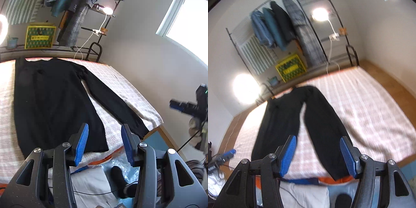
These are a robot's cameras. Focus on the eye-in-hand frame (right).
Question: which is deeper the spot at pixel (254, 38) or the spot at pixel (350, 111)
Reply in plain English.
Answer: The spot at pixel (254, 38), by depth.

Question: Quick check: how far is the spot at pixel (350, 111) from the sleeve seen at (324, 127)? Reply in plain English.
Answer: Around 5.0 inches.

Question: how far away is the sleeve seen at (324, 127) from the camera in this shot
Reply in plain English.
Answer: Roughly 14.5 inches.

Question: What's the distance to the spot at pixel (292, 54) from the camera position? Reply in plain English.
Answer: Estimated at 43.9 inches.

